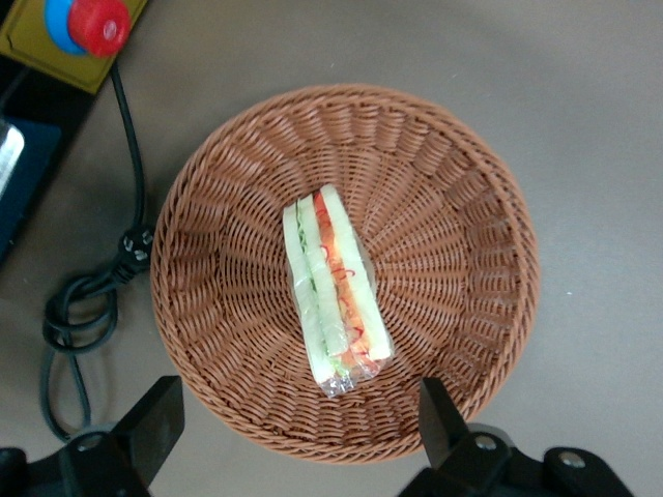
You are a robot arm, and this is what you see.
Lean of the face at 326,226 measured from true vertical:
43°
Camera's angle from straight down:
6°
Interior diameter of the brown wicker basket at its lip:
27.1 cm
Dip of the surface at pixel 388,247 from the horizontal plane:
5°
